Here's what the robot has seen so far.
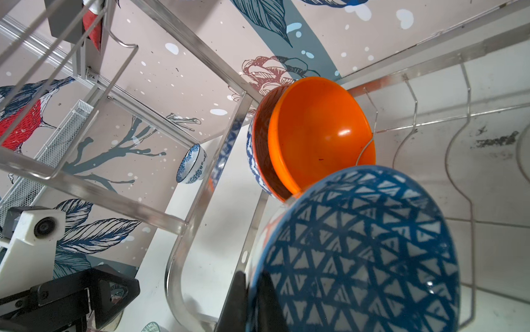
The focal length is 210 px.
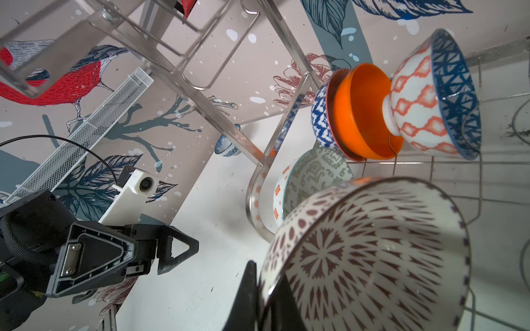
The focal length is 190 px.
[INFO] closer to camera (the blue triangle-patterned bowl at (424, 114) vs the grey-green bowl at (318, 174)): the blue triangle-patterned bowl
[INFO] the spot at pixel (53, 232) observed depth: 9.6 in
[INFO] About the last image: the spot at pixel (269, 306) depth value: 2.5 in
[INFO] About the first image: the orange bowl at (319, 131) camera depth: 8.9 in
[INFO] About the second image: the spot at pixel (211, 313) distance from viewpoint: 13.5 in
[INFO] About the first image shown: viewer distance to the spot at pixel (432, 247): 4.8 in
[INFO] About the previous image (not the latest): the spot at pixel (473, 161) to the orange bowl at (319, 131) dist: 5.2 in
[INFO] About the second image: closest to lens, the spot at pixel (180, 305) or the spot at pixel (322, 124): the spot at pixel (322, 124)
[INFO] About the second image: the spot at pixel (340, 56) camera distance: 16.5 in
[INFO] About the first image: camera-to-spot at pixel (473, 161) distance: 7.7 in
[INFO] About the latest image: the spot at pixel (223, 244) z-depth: 16.7 in
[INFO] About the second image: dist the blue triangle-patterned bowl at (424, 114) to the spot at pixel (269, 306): 7.1 in
